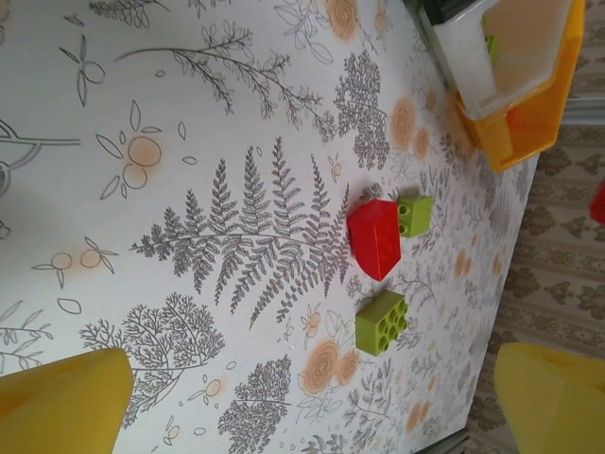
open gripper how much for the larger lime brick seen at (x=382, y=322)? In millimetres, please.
37 mm
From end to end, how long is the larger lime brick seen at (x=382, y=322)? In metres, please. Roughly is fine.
0.06 m
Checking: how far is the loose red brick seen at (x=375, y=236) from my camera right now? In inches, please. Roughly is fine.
9 in
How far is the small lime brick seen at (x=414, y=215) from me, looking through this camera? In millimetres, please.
302 mm
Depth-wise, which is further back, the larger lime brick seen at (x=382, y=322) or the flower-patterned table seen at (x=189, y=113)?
The larger lime brick
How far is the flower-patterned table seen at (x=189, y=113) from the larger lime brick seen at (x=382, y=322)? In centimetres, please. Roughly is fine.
21 cm
